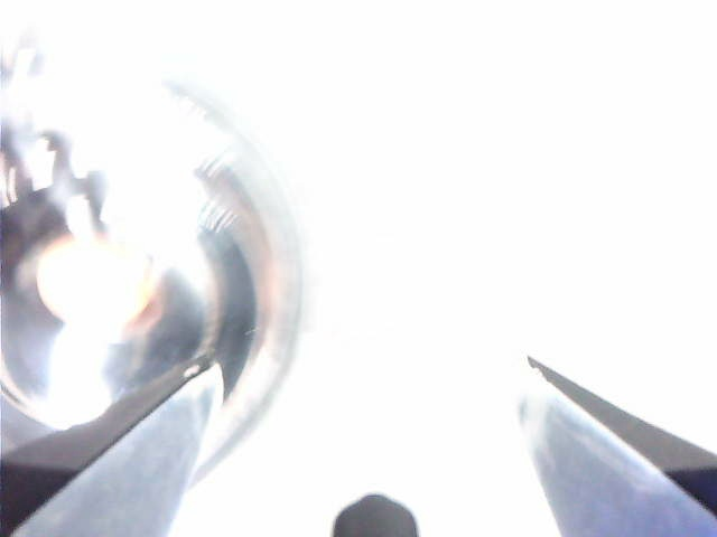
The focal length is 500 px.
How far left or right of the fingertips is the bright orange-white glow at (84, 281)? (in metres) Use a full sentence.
The side-to-side move that centers the gripper on the bright orange-white glow at (84, 281) is 0.181 metres to the left.
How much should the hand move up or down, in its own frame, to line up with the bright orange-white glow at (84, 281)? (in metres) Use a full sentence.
The TCP, moving up or down in the tool frame to center on the bright orange-white glow at (84, 281), needs to go 0.054 metres down.
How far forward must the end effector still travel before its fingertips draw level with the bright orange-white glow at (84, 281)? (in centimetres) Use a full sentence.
Along the gripper's pointing direction, the bright orange-white glow at (84, 281) lies ahead of the fingertips by 18.6 centimetres.
